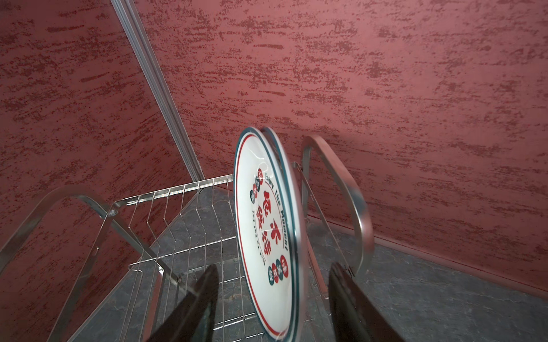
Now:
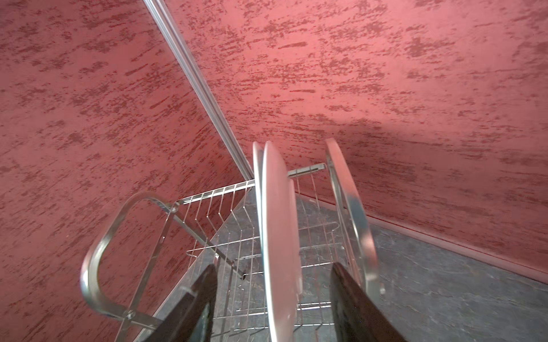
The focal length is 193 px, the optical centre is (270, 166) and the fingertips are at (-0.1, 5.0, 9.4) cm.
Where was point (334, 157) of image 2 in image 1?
[324, 149]
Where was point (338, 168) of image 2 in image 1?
[331, 158]
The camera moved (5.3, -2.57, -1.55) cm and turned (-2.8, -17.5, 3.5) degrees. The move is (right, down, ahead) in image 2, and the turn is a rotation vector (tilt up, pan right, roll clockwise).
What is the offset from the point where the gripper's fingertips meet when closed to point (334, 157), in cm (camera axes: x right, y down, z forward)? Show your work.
Match in image 1: (324, 149)
Lens distortion: small
Without the rotation = (324, 149) rotated by (2.8, 17.5, -3.5) degrees = (395, 130)
Disparity in x = 395 - 334 = 61 px
Pixels from centre = 395 - 270 = 125 px
Depth = (focal length · move right - pixels from centre · move ahead) / disparity = (193 · 5.3 - 125 · (-1.55)) / 61 = (1022.9 - (-193.75)) / 61 = 1216.65 / 61 = 19.9 cm
Right of the camera = (x - centre x) · depth / focal length = (334 - 270) · 19.9 / 193 = 6.6 cm
Down from the camera = (y - centre y) · depth / focal length = (157 - 166) · 19.9 / 193 = -0.9 cm
Offset = (right, down, depth) - fingertips = (6.6, -0.9, 19.9) - (-0.1, 5.0, 9.4) = (6.7, -5.9, 10.5) cm
Is that point where the fingertips would close? no
